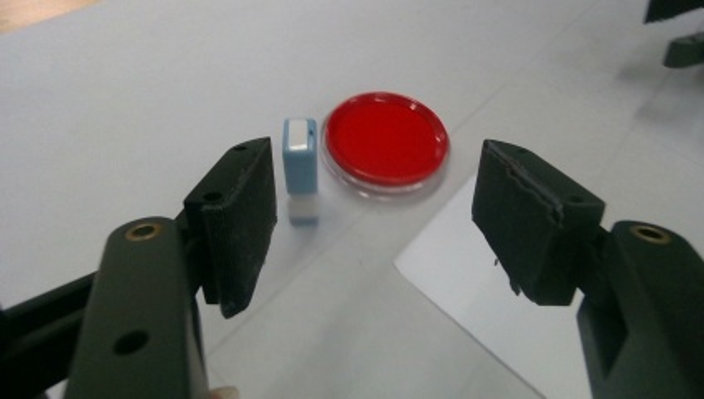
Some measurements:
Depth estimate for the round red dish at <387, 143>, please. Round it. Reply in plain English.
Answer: From the lens, the round red dish at <387, 143> is about 22 centimeters away.
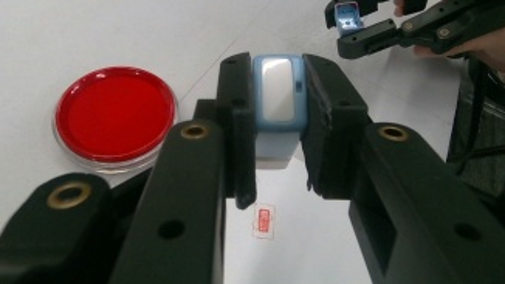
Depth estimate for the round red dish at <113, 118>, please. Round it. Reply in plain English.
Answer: From the lens, the round red dish at <113, 118> is about 22 centimeters away.
